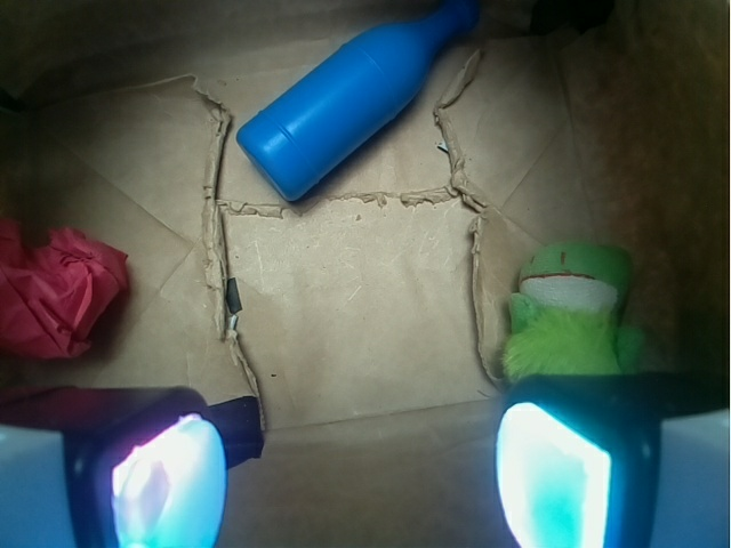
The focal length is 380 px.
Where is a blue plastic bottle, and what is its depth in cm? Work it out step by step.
Location: (363, 85)
Edges: (338, 50), (394, 117)
Size in pixels = √((394 − 338)² + (117 − 50)²) = 87 px
Actual size ≈ 3.3 cm
Depth = focal length × actual size / size in pixels = 380 × 3.3 / 87 = 14.4 cm
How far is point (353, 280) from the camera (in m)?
0.159
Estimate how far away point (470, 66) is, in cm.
15.8
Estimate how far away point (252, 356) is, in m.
0.156
